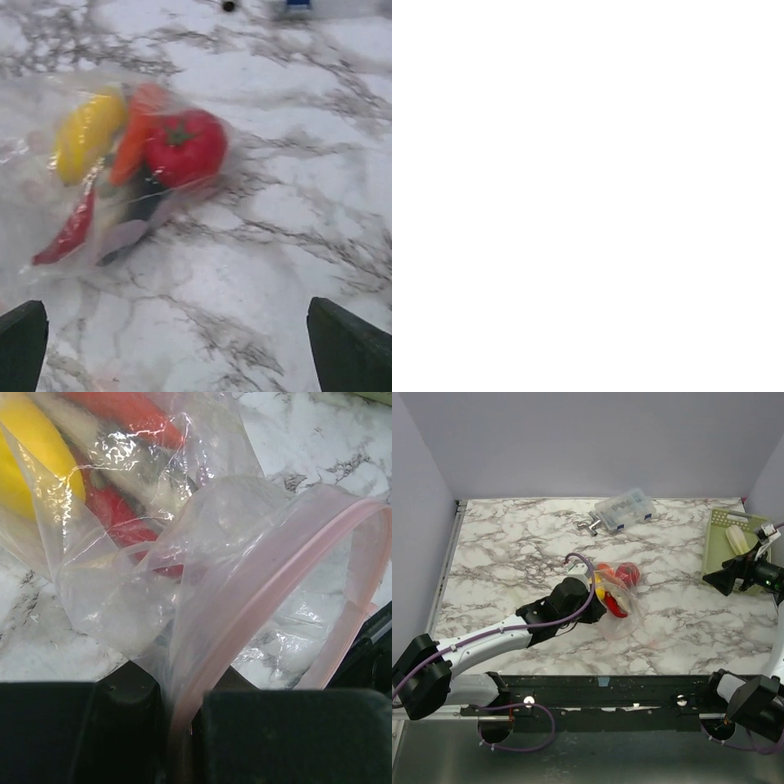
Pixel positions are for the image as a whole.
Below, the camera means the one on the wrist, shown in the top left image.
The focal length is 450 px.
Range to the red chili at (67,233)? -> 15.0 in
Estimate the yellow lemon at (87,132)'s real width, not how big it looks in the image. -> 1.8 in
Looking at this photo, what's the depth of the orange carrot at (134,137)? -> 16.2 in
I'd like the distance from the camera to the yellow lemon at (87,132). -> 15.7 in
